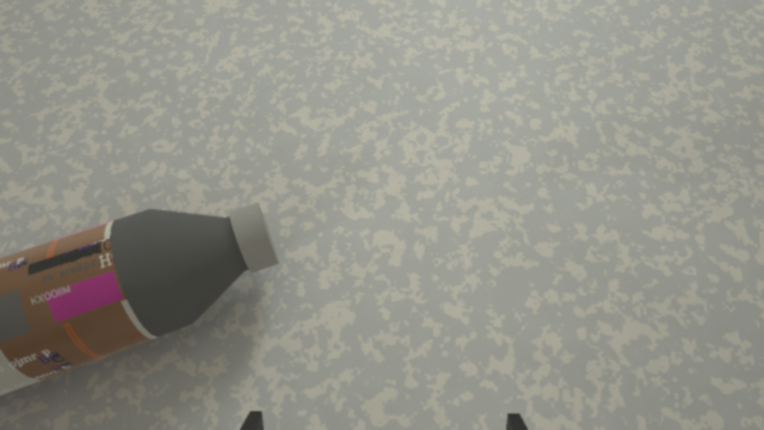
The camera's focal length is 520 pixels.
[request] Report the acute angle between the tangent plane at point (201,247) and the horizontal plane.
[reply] 33°.
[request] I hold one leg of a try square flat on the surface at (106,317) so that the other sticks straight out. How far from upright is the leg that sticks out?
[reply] 53°.
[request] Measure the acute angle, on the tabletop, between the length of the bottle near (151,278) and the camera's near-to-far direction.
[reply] 69°.
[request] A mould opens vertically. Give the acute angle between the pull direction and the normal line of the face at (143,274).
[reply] 29°.
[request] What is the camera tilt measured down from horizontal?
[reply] 61°.
